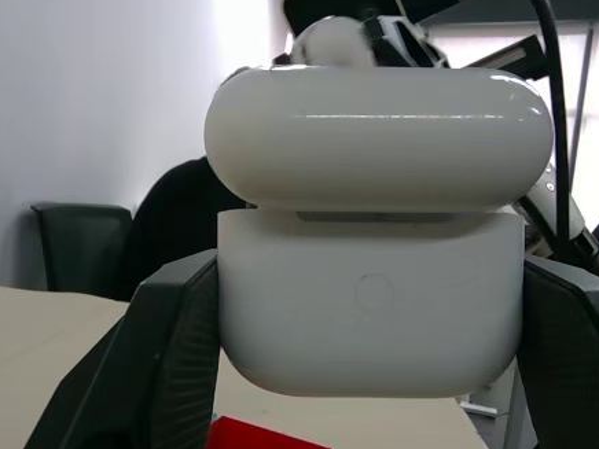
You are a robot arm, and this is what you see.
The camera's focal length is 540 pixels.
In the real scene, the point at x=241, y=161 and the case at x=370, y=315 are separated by 3 cm, point to point.
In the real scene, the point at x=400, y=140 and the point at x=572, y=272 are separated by 3 cm, point to point.
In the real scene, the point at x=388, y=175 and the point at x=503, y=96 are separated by 2 cm, point to point.
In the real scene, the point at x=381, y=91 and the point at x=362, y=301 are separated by 3 cm, point to point.
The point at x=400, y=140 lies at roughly 8 cm from the camera.
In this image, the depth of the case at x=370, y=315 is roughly 9 cm.
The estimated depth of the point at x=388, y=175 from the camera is 8 cm.
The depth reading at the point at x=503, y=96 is 8 cm.
